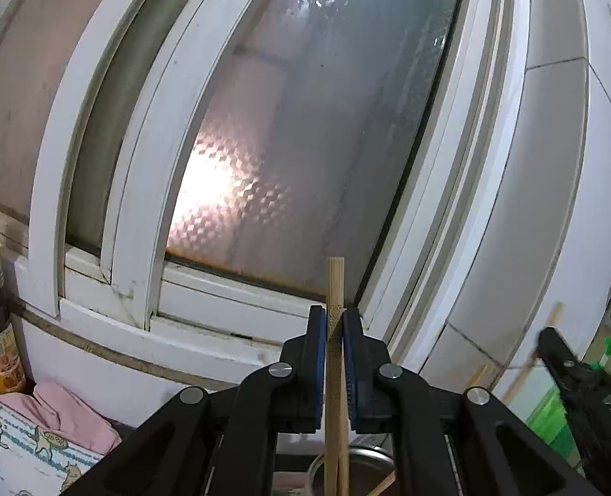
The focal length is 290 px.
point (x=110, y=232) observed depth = 209 mm
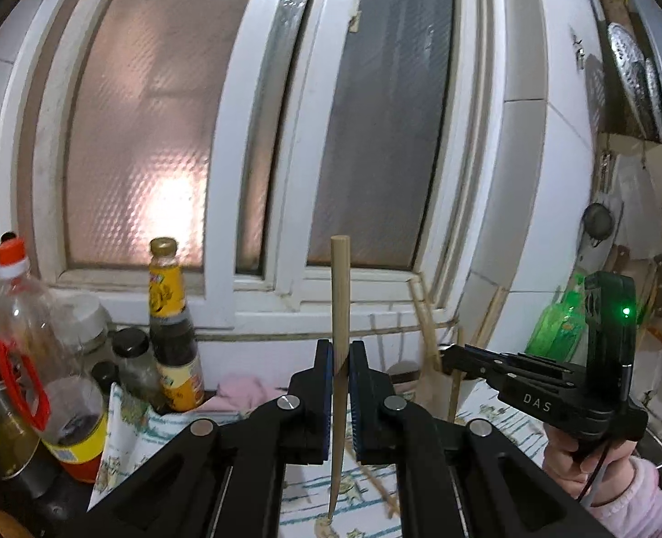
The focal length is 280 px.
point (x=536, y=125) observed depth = 313 mm
